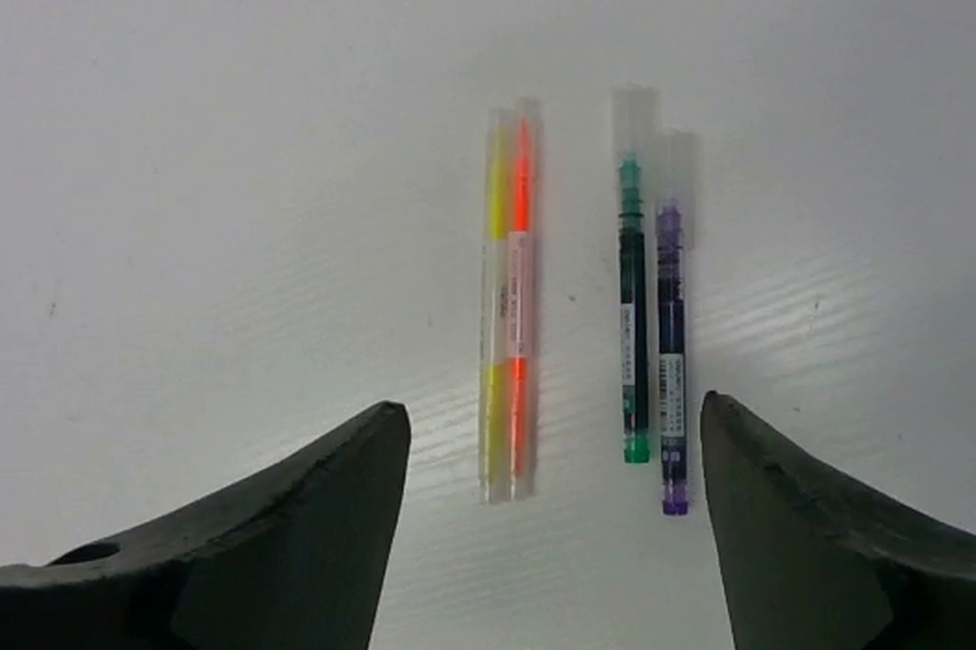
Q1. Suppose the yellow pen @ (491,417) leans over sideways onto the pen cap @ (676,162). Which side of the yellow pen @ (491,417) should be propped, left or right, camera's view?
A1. Right.

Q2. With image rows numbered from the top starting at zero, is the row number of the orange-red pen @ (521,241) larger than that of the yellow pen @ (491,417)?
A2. No.

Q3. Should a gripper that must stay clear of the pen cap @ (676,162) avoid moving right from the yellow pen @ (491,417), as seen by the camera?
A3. Yes.

